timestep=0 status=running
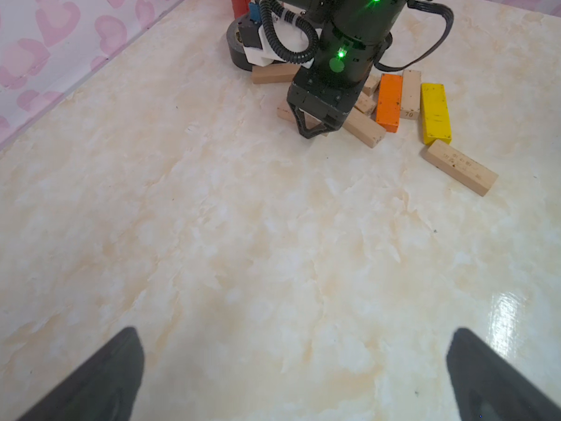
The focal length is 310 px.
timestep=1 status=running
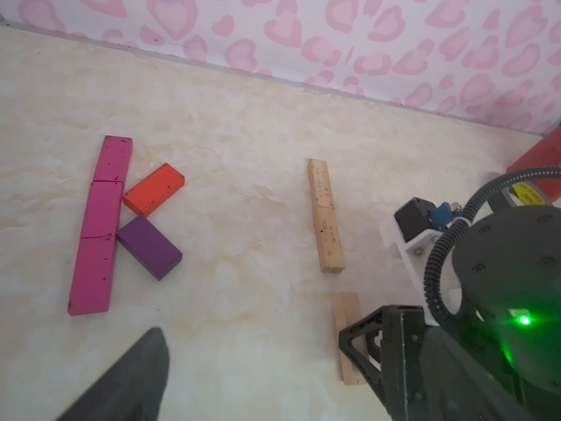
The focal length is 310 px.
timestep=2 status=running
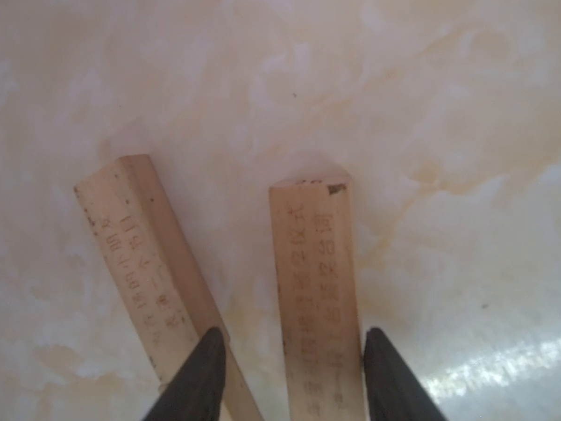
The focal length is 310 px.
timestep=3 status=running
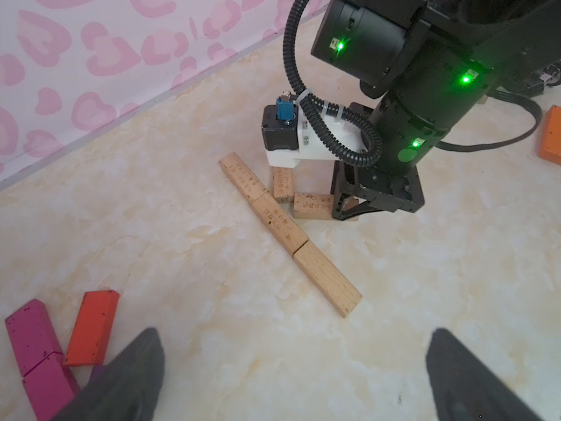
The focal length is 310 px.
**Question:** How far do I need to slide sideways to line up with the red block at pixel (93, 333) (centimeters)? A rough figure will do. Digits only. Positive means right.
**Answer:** -19

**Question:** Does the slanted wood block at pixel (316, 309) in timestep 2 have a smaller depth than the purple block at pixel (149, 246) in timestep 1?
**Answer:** yes

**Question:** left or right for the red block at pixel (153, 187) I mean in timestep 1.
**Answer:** left

